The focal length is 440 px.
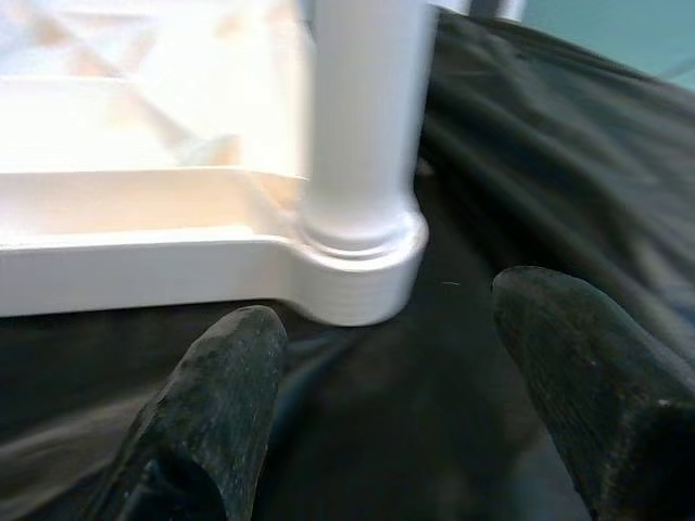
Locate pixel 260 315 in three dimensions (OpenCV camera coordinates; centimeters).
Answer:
(-1.9, 1.3, 9.5)

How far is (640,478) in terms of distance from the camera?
0.06 meters

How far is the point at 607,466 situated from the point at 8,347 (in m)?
0.20

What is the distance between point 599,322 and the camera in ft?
0.23

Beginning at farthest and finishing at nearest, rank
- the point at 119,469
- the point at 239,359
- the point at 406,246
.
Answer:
the point at 406,246 > the point at 239,359 > the point at 119,469

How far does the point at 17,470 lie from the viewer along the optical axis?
13.8 centimetres

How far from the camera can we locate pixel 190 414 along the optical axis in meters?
0.06

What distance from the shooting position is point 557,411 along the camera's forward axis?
75 millimetres

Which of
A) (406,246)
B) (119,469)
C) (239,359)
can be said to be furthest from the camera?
(406,246)

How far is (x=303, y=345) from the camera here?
18.4 cm

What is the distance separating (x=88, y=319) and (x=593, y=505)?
18.8 cm

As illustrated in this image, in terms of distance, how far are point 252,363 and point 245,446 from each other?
0.046ft

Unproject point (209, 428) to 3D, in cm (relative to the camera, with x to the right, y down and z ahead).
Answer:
(-2.0, 2.5, 6.2)

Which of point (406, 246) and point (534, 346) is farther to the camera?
point (406, 246)

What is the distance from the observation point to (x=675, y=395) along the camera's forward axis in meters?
0.06

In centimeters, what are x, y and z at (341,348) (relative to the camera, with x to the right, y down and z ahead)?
(-0.3, 4.0, 18.8)

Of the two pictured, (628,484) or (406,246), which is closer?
(628,484)

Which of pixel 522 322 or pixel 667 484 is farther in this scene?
pixel 522 322

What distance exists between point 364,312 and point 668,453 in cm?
13.9

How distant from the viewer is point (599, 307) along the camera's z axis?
0.07 m

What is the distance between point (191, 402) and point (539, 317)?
6.1 cm

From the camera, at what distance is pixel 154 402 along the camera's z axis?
6.5 cm
